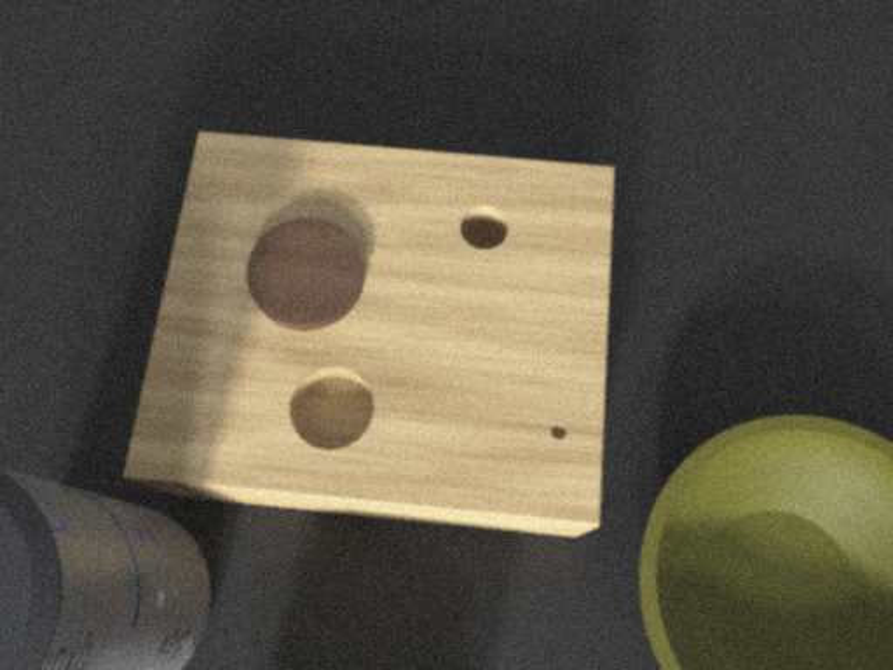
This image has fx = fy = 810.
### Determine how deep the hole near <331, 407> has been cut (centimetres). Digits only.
1.4

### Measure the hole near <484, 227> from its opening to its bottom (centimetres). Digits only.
2.0

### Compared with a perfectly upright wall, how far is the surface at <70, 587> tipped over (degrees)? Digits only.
0

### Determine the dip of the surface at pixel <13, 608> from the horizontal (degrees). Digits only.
0

